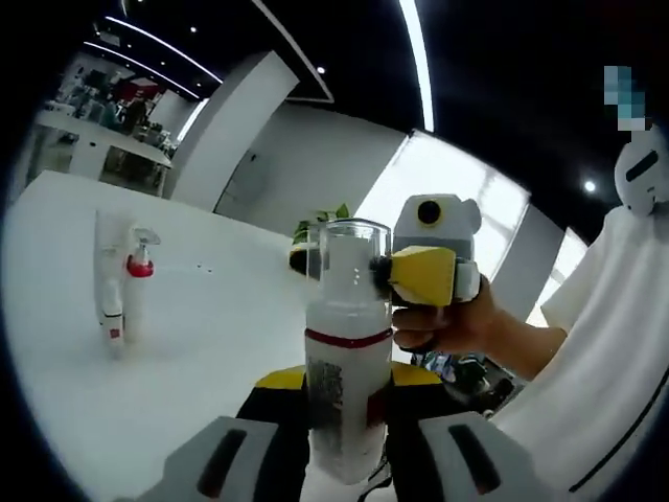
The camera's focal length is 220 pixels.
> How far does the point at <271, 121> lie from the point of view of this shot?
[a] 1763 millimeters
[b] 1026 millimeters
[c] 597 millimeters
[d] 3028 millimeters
d
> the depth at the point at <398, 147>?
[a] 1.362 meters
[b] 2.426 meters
b
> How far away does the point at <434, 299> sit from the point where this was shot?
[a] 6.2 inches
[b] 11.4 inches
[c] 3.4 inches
c
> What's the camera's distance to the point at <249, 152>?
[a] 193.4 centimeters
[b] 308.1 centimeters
b
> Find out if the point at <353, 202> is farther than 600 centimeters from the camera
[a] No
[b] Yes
a
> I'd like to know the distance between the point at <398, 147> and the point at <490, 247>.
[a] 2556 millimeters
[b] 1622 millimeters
b
